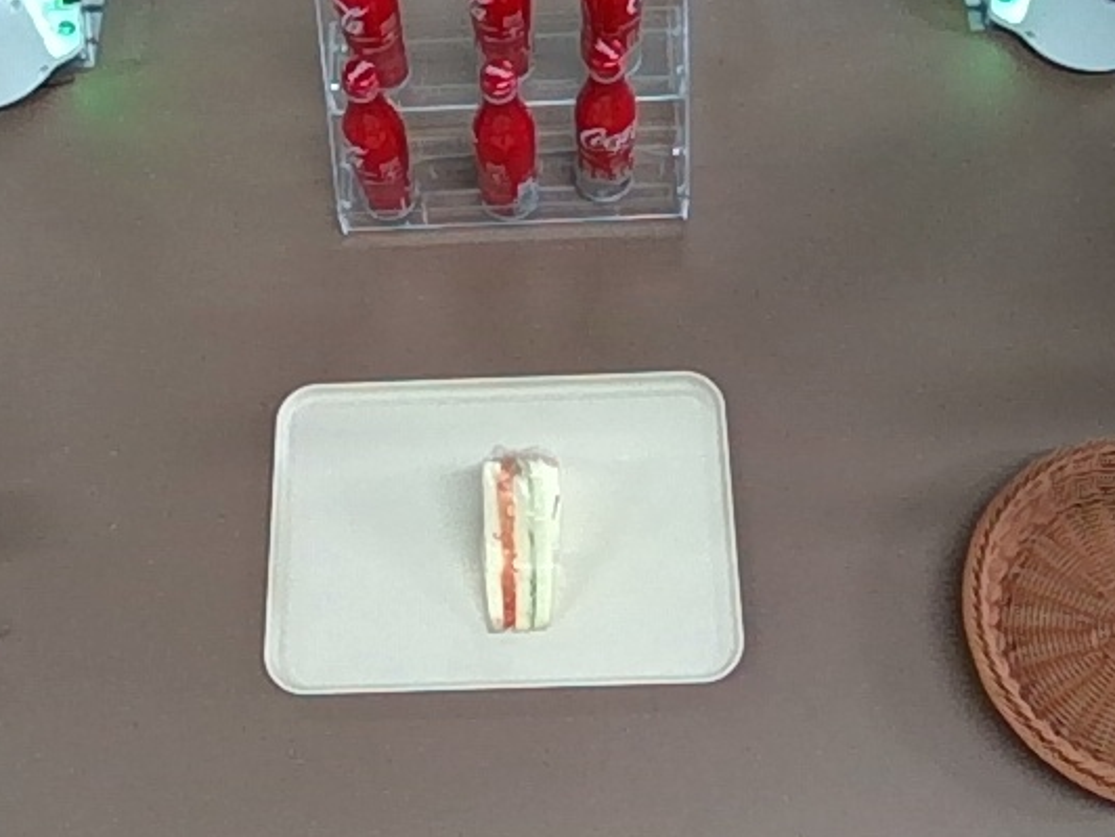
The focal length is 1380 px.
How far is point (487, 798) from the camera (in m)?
1.039
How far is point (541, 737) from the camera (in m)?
1.060
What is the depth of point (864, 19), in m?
1.297
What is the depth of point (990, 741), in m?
1.040
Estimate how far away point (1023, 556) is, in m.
1.075
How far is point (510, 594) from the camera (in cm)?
107.8
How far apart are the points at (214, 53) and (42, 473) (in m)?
0.440
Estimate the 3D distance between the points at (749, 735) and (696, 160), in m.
0.508
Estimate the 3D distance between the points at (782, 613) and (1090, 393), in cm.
32.4
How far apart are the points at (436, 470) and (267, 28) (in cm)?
49.0
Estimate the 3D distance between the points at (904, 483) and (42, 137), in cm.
84.2
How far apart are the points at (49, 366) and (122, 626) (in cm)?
25.1
